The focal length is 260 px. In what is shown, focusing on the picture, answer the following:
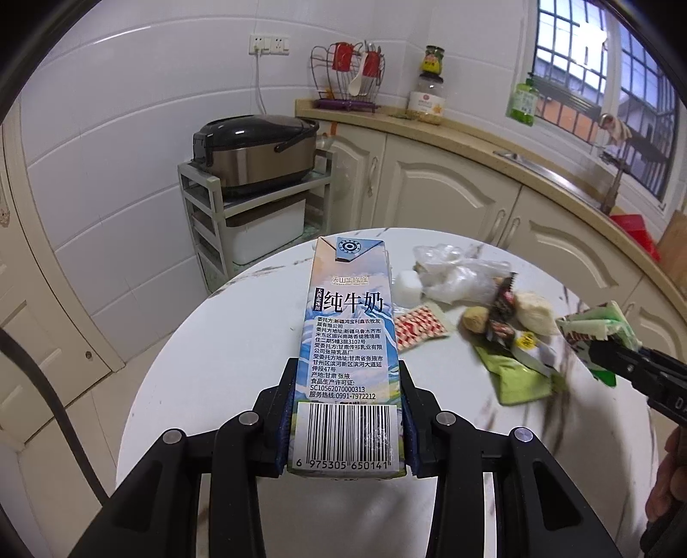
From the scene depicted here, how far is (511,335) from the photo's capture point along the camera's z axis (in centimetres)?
19.8

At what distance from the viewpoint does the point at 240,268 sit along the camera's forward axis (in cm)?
79.1

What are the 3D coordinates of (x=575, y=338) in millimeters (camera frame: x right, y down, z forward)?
(170, 26, 147)

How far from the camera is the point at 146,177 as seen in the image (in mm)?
612

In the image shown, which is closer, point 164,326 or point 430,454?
point 430,454

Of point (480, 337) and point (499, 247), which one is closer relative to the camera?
point (480, 337)

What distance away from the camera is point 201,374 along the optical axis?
181 mm

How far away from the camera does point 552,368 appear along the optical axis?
0.180 m

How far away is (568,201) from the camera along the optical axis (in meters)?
0.452

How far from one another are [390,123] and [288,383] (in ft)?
2.682

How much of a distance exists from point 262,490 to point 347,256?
0.145 meters

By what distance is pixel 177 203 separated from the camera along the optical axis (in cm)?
75.2

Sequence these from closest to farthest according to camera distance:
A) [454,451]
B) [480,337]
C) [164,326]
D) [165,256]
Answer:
[454,451]
[480,337]
[165,256]
[164,326]

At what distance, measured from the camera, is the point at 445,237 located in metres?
0.362

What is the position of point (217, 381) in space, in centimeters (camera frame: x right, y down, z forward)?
(-9.1, 5.7, 17.9)

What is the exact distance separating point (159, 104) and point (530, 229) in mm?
1093

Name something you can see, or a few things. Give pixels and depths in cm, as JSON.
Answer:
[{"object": "round marble table", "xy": [223, 365], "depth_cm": 18.9}, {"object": "green wrapper", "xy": [515, 378], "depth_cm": 18.7}, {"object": "rice cooker", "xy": [253, 148], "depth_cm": 57.8}, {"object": "red checkered sachet", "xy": [419, 329], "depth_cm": 22.6}]

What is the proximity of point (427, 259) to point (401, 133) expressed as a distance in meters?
0.623
